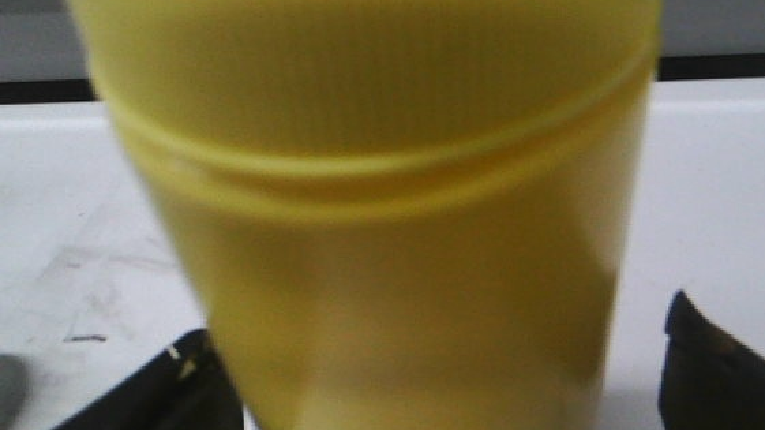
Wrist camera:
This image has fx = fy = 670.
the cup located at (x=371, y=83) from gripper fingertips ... 0.065 m
